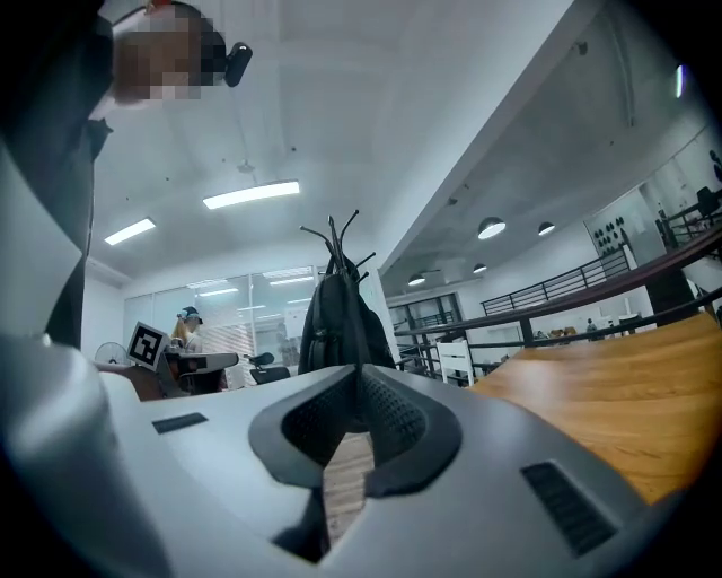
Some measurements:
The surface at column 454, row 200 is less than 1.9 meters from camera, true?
no
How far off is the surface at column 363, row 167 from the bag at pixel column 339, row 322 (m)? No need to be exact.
About 2.8 meters apart.
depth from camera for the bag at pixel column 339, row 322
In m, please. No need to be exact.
Approximately 0.5 meters.
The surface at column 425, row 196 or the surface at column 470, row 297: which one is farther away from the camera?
My answer is the surface at column 470, row 297.
